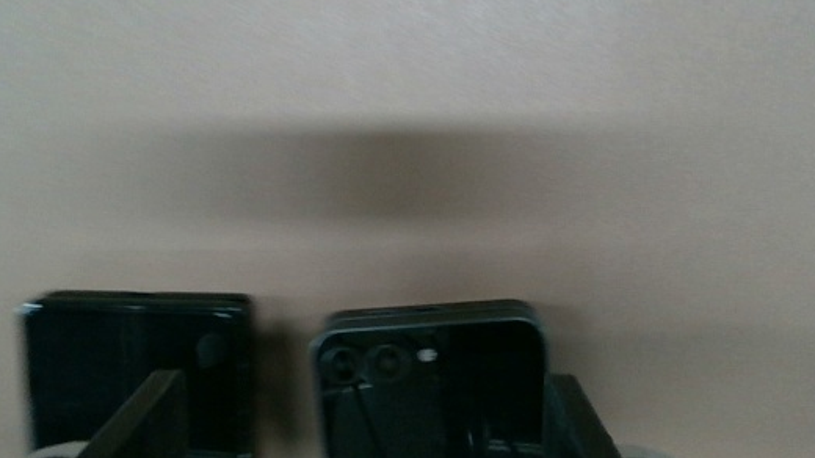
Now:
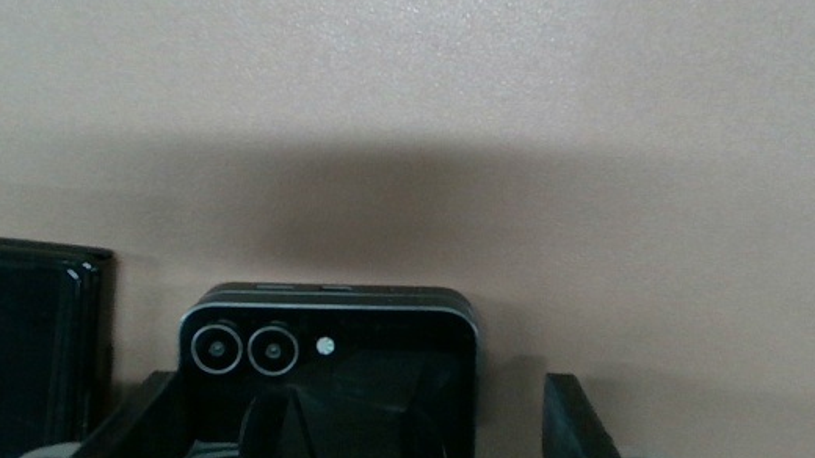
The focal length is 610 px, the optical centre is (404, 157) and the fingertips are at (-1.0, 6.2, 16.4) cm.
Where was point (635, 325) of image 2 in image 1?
[665, 282]
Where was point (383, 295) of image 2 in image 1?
[465, 310]
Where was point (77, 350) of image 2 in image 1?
[234, 371]
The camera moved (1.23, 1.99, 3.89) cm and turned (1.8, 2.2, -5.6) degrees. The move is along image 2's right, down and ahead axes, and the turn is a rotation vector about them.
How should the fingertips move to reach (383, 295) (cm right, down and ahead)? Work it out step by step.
In image 1: (465, 310)
Lens distortion: small
Without the rotation = (465, 310) rotated by (-1.8, -2.2, 5.6) degrees = (426, 334)
Parallax in x = 426 - 383 = 43 px
Pixels from centre = 426 - 404 = 22 px
Depth = (focal length * move right - pixels from centre * move ahead) / parallax = (610 * 1.23 - 22 * 3.89) / 43 = (750.3 - 85.58) / 43 = 664.72 / 43 = 15.5 cm
Right of the camera = (x - centre x) * depth / focal length = (383 - 404) * 15.5 / 610 = -0.5 cm
Down from the camera = (y - centre y) * depth / focal length = (295 - 157) * 15.5 / 610 = 3.5 cm
From the fingertips = (right, down, depth) - fingertips = (-0.5, 3.5, 15.5) - (-1.0, 6.2, 16.4) = (0.5, -2.7, -0.9) cm
Would the fingertips close on that exact spot? no
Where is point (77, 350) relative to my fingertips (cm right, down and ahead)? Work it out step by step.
In image 1: (234, 371)
Lens distortion: small
Without the rotation = (234, 371) rotated by (-1.8, -2.2, 5.6) degrees = (185, 376)
Parallax in x = 185 - 77 = 108 px
Pixels from centre = 185 - 404 = -219 px
Depth = (focal length * move right - pixels from centre * move ahead) / parallax = (610 * 1.23 - (-219) * 3.89) / 108 = (750.3 - (-851.91)) / 108 = 1602.21 / 108 = 14.8 cm
Right of the camera = (x - centre x) * depth / focal length = (77 - 404) * 14.8 / 610 = -7.9 cm
Down from the camera = (y - centre y) * depth / focal length = (350 - 157) * 14.8 / 610 = 4.7 cm
From the fingertips = (right, down, depth) - fingertips = (-7.9, 4.7, 14.8) - (-1.0, 6.2, 16.4) = (-6.9, -1.5, -1.6) cm
Would the fingertips close on that exact spot? no
